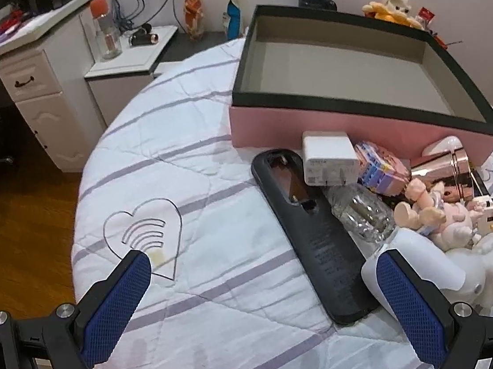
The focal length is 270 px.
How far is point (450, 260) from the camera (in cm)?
13.5
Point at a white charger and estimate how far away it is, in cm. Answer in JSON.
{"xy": [330, 161], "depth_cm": 18.8}
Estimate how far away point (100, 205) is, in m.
0.201
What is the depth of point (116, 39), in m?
0.881
